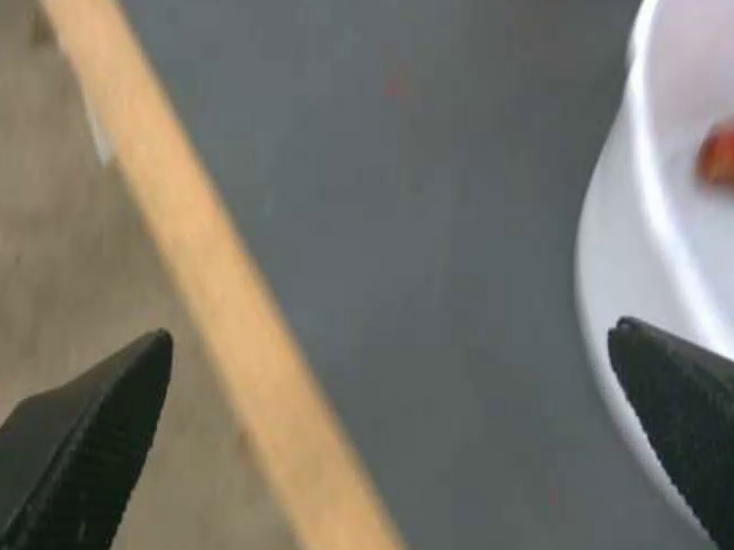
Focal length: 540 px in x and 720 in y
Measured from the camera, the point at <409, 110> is 30.3 centimetres away.
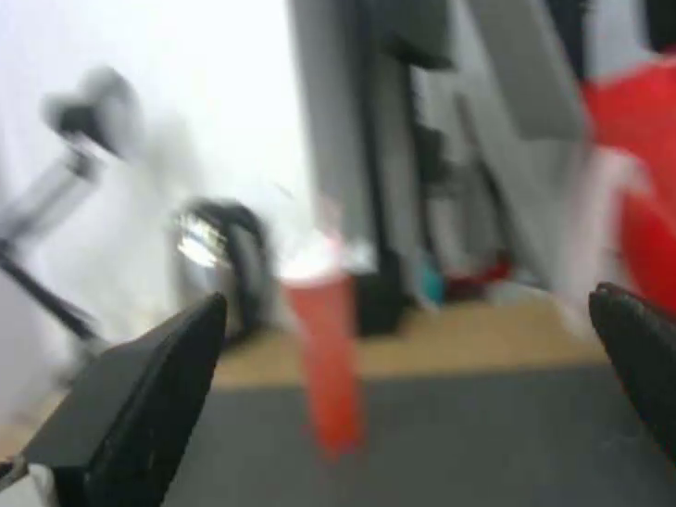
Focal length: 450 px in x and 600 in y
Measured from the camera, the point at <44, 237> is 123.2 centimetres away.
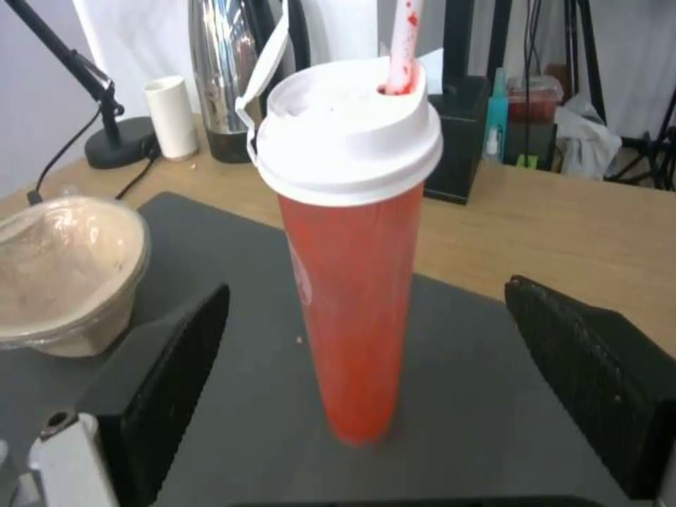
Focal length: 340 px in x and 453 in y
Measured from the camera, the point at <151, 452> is 7.9 centimetres away.
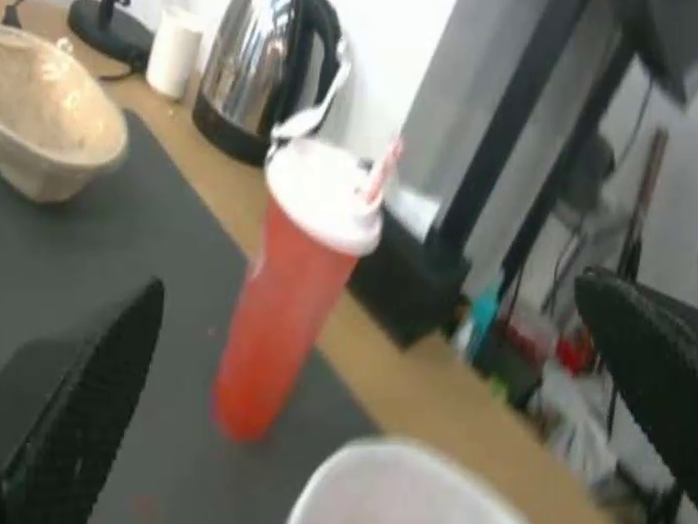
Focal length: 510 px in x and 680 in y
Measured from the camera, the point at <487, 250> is 127.3 centimetres away.
